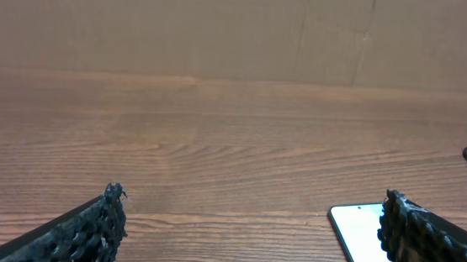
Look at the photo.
Is the separation between the phone at (x=353, y=219) and the tool tip below 60 centimeters? Answer in JSON. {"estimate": true}
